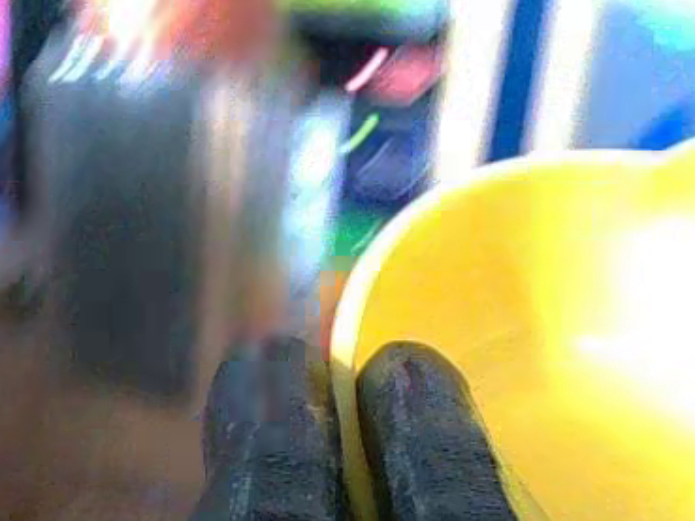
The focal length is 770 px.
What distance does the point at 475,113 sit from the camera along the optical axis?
0.282 m

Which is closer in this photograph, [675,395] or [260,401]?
[260,401]

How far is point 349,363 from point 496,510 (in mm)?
38

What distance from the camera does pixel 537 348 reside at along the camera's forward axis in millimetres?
166

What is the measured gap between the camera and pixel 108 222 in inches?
9.61

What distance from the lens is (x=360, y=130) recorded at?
29.1 cm

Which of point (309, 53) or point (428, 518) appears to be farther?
point (309, 53)

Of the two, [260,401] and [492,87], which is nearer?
[260,401]

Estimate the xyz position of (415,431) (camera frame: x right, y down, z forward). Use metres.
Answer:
(0.007, 0.017, 0.074)

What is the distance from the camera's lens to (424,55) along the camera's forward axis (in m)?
0.282

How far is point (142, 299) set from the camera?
25.4 cm

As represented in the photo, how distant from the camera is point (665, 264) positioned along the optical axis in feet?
0.545

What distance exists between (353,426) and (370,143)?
211 millimetres

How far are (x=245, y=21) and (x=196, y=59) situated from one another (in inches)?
0.87

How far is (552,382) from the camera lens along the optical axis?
163 millimetres

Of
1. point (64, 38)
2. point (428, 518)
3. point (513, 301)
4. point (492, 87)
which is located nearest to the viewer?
point (428, 518)

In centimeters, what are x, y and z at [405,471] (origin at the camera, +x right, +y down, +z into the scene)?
(0.5, 2.0, 6.9)

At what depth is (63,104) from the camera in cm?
22.9

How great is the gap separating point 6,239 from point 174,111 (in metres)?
0.075

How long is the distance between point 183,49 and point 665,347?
161mm

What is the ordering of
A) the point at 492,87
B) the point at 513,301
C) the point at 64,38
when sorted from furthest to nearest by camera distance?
1. the point at 492,87
2. the point at 64,38
3. the point at 513,301

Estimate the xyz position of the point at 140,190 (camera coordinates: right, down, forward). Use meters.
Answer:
(-0.067, -0.022, 0.242)

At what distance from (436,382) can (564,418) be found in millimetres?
85
